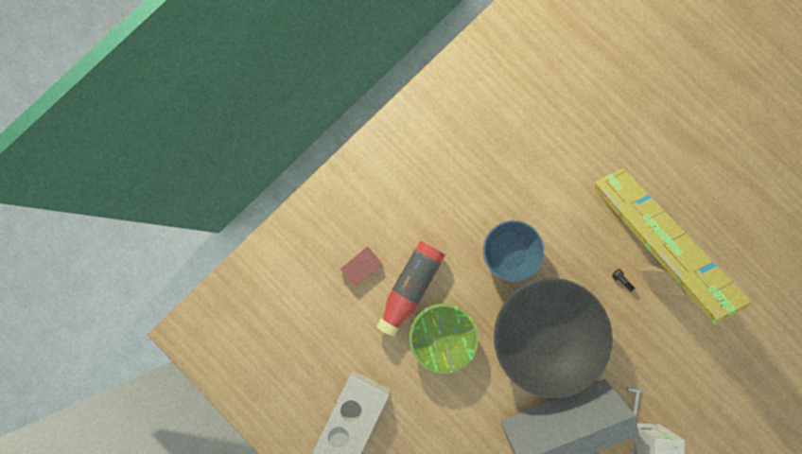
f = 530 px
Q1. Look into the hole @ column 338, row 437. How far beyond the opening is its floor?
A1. 6 mm

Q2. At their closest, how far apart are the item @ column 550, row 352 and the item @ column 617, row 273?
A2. 63 mm

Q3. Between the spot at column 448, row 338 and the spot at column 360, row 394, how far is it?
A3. 153 mm

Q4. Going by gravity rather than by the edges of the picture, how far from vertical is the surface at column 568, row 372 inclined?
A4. 41 deg

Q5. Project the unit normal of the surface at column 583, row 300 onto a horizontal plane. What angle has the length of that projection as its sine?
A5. 60 deg

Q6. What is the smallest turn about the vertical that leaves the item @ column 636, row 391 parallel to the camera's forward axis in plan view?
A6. 11 deg

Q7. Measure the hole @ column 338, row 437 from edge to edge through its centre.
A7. 31 mm

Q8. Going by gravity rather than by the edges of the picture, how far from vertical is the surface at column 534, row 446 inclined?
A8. 27 deg

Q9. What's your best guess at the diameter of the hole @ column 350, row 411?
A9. 31 mm

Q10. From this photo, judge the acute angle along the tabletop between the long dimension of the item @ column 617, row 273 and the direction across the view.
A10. 46 deg

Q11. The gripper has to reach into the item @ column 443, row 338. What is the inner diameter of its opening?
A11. 92 mm

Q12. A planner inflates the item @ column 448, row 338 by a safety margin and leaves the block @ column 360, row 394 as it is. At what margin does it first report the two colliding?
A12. 63 mm

